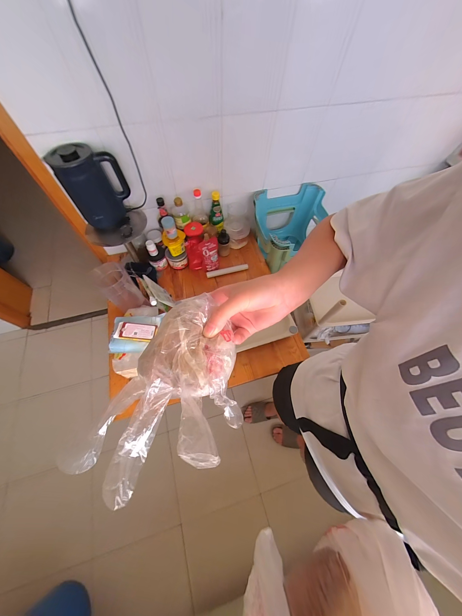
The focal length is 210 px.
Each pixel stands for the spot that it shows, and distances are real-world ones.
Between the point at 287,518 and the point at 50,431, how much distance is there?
65.52 inches

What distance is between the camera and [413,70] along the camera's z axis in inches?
31.02

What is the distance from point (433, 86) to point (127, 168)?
4.109 ft

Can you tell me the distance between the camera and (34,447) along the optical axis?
1.476 metres

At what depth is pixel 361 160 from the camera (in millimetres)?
1256

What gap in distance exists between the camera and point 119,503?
14.2 cm

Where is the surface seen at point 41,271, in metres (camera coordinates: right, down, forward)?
(-1.631, -0.316, 1.836)

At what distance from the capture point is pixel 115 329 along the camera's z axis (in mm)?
780

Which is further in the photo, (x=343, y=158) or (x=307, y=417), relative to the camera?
(x=343, y=158)

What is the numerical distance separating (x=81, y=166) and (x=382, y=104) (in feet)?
3.853

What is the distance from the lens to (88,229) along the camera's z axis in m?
0.810

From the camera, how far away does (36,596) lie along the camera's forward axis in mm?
904

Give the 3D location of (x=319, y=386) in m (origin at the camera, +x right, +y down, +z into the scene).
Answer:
(0.179, 0.159, 0.432)

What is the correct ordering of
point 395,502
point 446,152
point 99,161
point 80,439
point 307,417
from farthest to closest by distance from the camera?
point 80,439
point 446,152
point 99,161
point 307,417
point 395,502

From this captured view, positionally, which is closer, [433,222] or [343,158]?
[433,222]

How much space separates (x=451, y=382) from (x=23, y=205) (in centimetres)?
239.6

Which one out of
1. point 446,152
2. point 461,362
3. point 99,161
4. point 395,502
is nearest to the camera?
point 461,362

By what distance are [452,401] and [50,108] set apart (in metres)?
1.043

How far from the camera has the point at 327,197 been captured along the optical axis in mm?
1161

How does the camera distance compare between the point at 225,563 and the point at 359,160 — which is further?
the point at 359,160

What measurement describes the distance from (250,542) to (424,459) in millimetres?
1259

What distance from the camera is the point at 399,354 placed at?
0.759 feet

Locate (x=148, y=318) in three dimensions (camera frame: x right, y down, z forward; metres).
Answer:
(-0.305, 0.040, 0.789)
